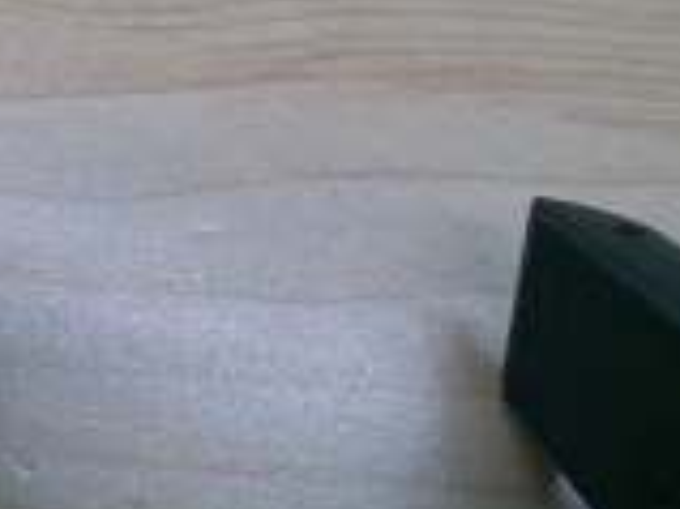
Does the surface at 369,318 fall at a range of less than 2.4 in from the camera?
No.
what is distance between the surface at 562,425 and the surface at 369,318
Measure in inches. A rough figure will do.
I get 1 in.
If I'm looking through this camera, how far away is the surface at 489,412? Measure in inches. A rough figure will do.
About 4 in from the camera.
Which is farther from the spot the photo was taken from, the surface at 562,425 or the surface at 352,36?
That would be the surface at 352,36.
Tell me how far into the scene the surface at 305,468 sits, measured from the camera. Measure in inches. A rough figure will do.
Roughly 4 in.
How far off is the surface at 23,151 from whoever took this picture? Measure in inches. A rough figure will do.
The camera is 4 in from the surface at 23,151.
